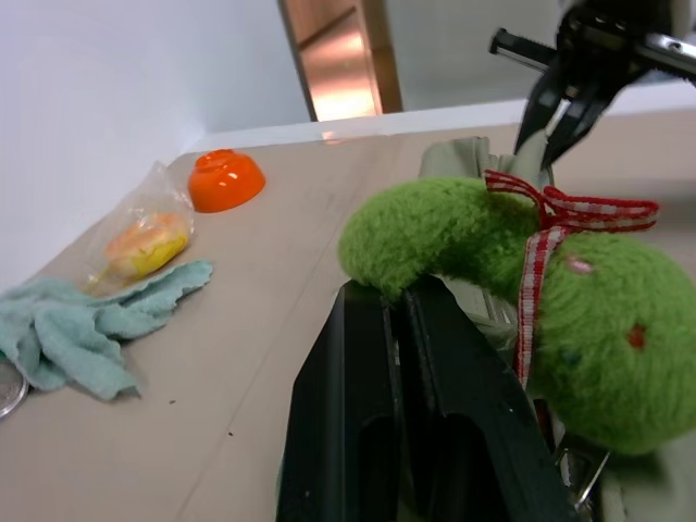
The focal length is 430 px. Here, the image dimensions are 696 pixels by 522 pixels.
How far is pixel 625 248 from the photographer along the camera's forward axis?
7.3 centimetres

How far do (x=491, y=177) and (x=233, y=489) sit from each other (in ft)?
0.804

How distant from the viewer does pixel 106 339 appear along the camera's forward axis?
0.355 metres

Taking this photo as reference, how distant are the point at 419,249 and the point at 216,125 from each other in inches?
34.04

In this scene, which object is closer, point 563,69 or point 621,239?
point 621,239

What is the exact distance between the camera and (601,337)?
70mm

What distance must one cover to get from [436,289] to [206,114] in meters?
0.851

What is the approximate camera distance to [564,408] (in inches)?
2.95

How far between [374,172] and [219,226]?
0.204 meters

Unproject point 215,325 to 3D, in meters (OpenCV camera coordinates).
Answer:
(-0.117, 0.057, 0.377)

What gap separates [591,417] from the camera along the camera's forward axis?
7.3 centimetres

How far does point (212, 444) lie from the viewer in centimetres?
28.2

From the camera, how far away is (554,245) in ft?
0.259

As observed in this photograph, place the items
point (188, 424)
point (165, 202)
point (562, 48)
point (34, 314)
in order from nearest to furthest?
point (562, 48) → point (188, 424) → point (34, 314) → point (165, 202)

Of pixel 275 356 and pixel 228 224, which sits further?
pixel 228 224

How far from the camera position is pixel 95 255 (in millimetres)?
486

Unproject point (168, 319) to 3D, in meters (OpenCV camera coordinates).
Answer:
(-0.167, 0.054, 0.397)

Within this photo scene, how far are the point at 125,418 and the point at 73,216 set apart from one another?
37.9 cm

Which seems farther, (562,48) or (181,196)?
(181,196)

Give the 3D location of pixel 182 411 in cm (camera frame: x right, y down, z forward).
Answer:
(-12.1, 11.0, 31.0)

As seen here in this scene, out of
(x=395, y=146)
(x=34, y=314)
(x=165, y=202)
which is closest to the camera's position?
(x=34, y=314)

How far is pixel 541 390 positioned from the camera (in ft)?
0.255

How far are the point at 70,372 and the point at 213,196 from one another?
27.4 cm
